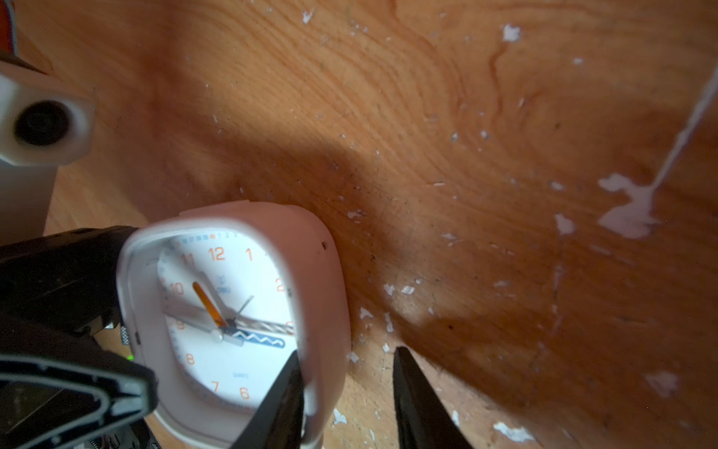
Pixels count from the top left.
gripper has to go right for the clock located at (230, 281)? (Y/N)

N

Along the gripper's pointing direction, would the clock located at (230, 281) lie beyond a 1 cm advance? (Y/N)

Y

